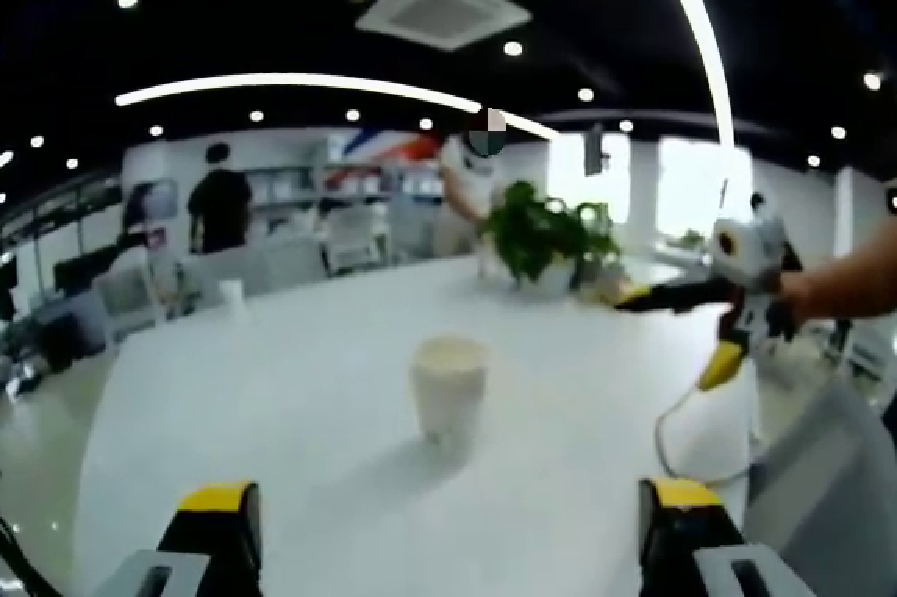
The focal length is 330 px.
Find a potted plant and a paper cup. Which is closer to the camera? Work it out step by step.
Potted plant: pixel (539, 233), depth ≈ 77.3 cm
Paper cup: pixel (447, 386), depth ≈ 28.1 cm
Comparison: 28.1 < 77.3
Answer: paper cup
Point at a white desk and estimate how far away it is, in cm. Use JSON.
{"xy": [297, 475], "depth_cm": 29.8}
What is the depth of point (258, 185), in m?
3.91
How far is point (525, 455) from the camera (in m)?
0.33
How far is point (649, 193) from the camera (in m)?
4.22
